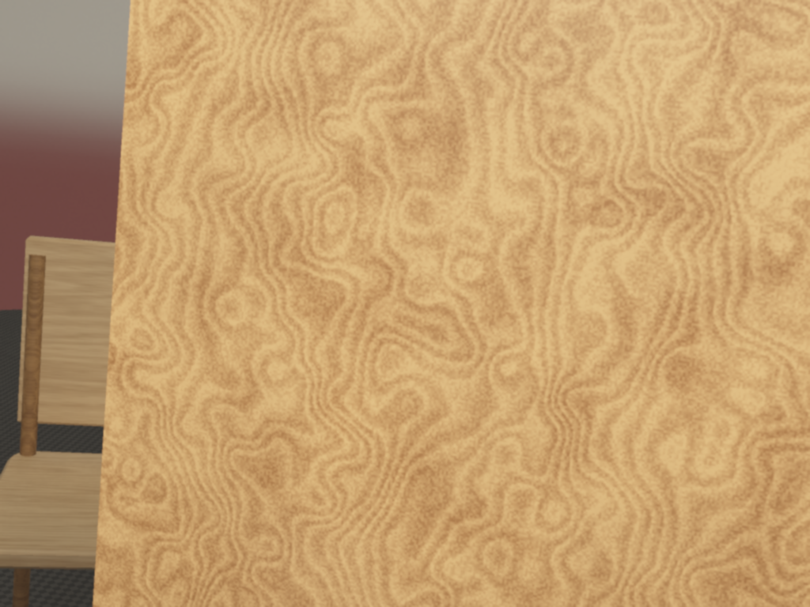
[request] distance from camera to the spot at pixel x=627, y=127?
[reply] about 19.4 centimetres
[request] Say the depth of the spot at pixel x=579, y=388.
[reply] about 20.3 centimetres
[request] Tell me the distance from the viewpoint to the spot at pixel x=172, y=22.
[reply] about 21.4 centimetres
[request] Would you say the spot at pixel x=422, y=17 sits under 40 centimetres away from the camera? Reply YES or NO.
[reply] YES
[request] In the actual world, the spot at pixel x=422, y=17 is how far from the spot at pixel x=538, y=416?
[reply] about 8.3 centimetres
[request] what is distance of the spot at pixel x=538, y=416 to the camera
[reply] about 20.6 centimetres
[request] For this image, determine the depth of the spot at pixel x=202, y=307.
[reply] about 22.2 centimetres
